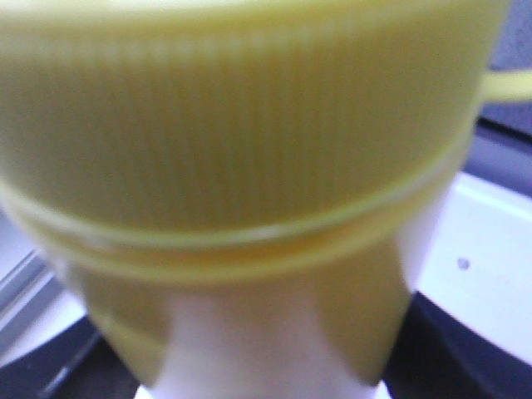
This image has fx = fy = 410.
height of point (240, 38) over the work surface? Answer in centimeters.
20.6
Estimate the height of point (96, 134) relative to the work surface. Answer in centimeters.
19.5
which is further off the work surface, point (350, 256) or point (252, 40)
point (252, 40)
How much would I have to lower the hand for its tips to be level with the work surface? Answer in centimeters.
12.8
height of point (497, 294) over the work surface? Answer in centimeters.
0.0
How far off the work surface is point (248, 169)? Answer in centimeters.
19.2
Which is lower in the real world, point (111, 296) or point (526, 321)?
point (526, 321)
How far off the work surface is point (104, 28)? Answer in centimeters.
20.5
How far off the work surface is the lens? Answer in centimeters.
23.6
